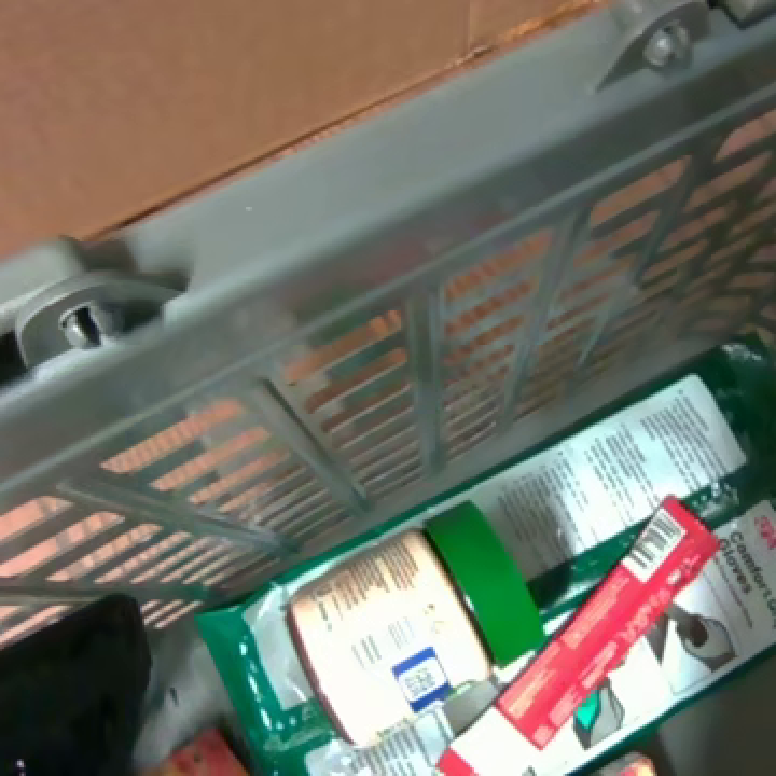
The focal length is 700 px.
Q1. Which way, right or left, would the jar travel in the picture if someone kicked it straight at the green packet seen at (708, 438)?
A1. Right.

Q2. Would a coin placed midway between the green packet seen at (708, 438) and the jar be on the left of the jar in the photo?
A2. No.

Q3. Suppose the image is a map with north at the bottom. Is the jar north of the green packet seen at (708, 438)?
A3. Yes.

